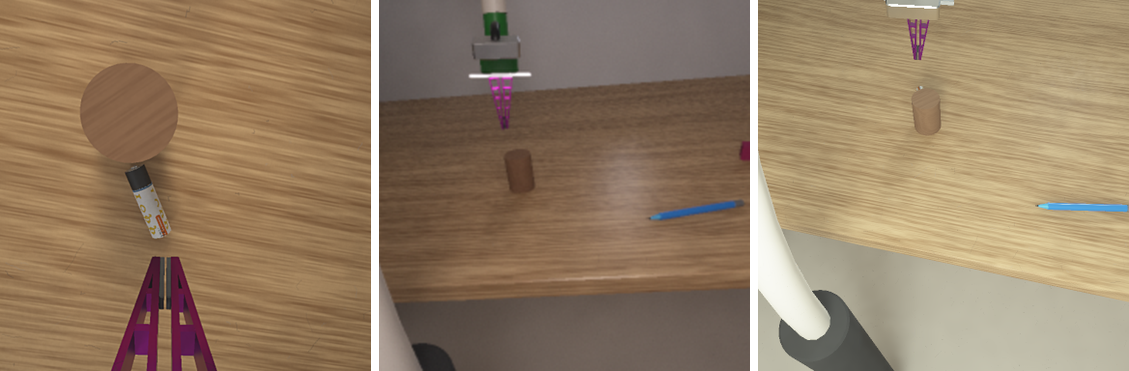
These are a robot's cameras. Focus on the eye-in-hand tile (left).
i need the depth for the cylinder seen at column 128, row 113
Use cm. Depth: 15.2cm.
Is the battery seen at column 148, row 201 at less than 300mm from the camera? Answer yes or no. Yes
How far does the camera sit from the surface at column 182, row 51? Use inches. Estimated at 8.3in.
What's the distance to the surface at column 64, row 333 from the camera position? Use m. The camera is 0.239m from the surface at column 64, row 333.
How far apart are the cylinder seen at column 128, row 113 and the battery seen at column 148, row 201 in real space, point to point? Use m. It comes to 0.076m.
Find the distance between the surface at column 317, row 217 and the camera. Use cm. Looks like 24.7cm.
